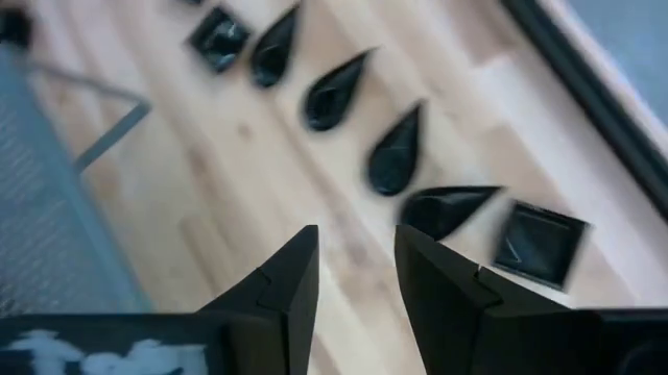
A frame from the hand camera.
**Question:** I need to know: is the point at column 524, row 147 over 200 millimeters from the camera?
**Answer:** yes

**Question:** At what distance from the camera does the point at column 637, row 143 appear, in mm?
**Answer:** 271 millimeters

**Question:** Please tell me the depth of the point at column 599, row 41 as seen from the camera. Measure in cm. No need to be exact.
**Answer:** 29 centimeters

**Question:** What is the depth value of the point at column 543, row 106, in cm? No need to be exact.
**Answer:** 30 centimeters

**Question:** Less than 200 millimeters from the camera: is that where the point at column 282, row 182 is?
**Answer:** no

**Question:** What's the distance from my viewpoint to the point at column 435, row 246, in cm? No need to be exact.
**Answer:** 9 centimeters

